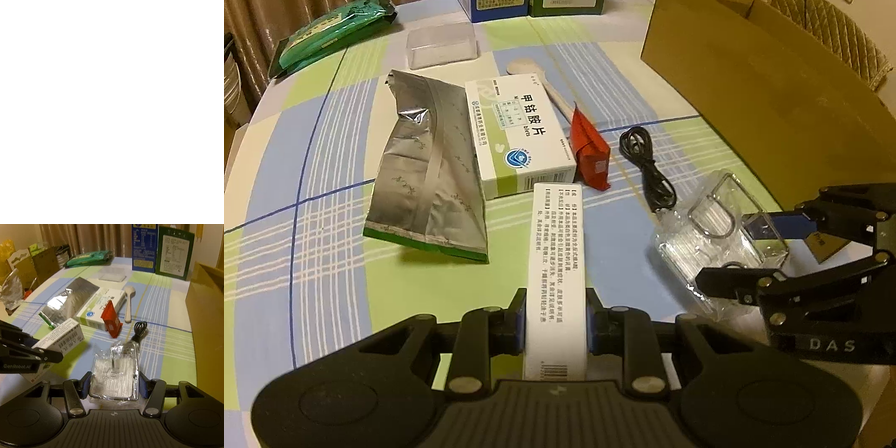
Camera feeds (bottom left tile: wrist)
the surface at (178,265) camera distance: 37 centimeters.
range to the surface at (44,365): 17 centimeters.
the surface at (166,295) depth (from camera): 34 centimeters.
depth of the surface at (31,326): 30 centimeters.
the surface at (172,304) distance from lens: 32 centimeters.
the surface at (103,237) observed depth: 113 centimeters.
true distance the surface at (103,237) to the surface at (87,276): 111 centimeters.
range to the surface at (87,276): 46 centimeters.
